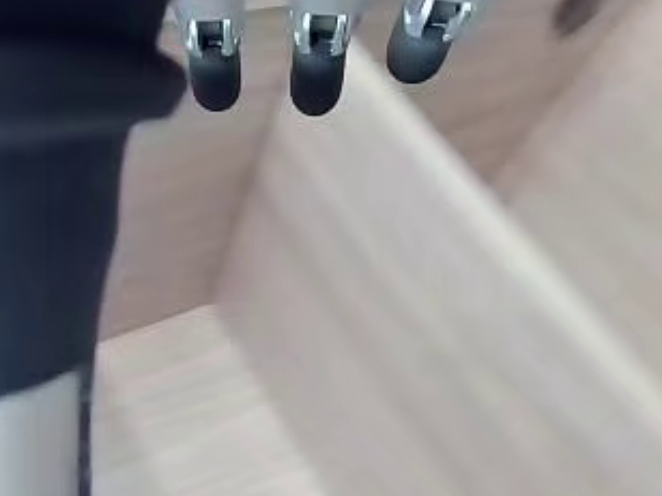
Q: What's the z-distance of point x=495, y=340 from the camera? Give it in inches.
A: roughly 14.9 inches
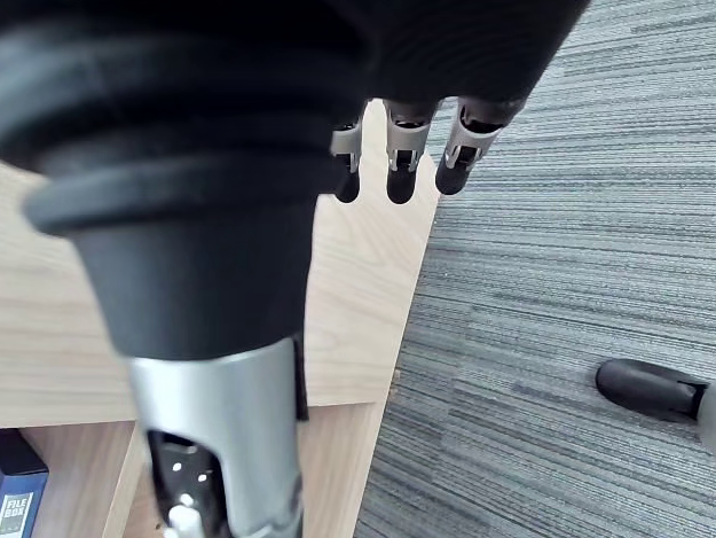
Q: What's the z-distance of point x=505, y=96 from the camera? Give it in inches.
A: roughly 3.5 inches
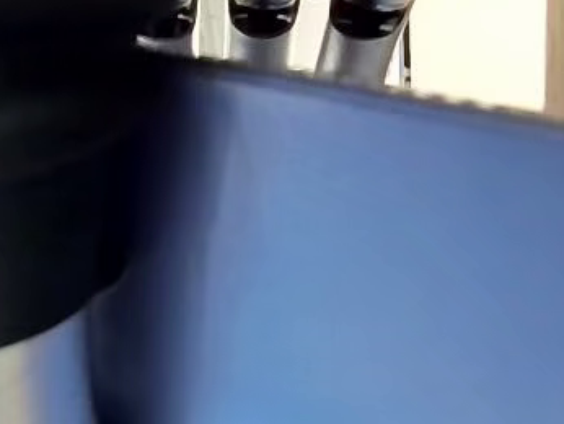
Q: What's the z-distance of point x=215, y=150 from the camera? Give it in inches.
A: roughly 2.7 inches
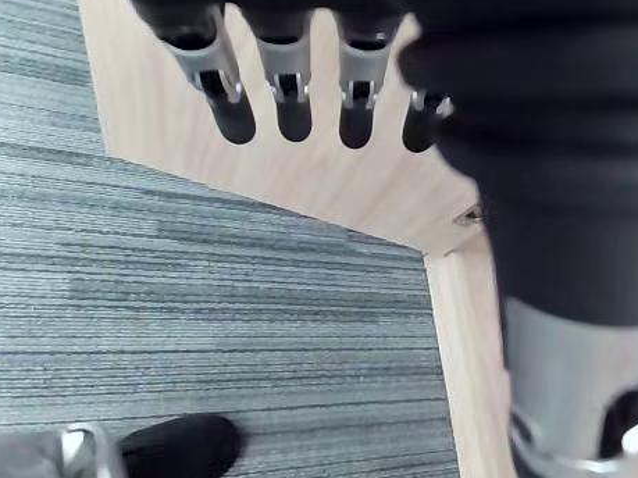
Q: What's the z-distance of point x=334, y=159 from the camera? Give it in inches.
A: roughly 16.1 inches
